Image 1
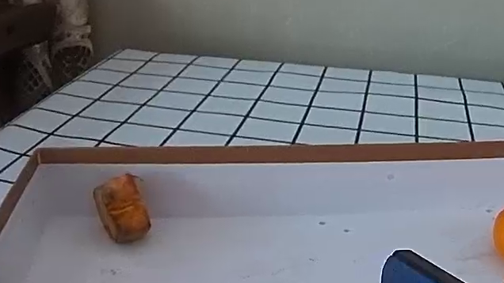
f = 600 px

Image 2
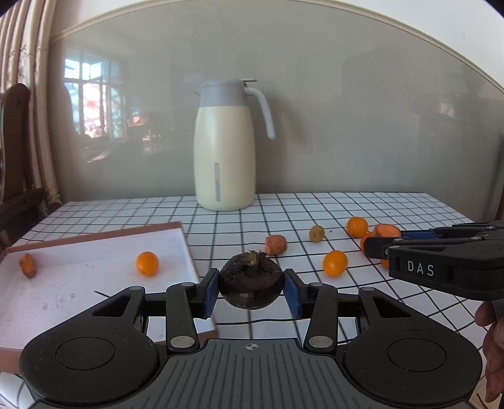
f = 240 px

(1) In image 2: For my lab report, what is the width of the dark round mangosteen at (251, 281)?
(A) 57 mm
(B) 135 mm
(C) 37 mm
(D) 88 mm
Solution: (C) 37 mm
